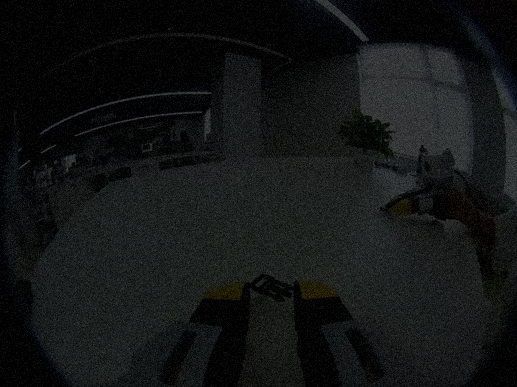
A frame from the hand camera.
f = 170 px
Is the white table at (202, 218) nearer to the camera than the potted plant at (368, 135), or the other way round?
the white table
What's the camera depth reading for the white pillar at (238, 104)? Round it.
approximately 264 centimeters
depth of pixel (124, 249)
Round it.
approximately 18 centimeters
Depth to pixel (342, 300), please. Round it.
approximately 13 centimeters
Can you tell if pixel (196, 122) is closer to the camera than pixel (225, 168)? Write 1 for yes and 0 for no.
0
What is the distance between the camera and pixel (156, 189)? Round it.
approximately 45 centimeters
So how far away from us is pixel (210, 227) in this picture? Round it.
approximately 25 centimeters
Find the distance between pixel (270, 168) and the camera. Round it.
approximately 77 centimeters
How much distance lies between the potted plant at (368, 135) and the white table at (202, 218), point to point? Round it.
approximately 94 centimeters
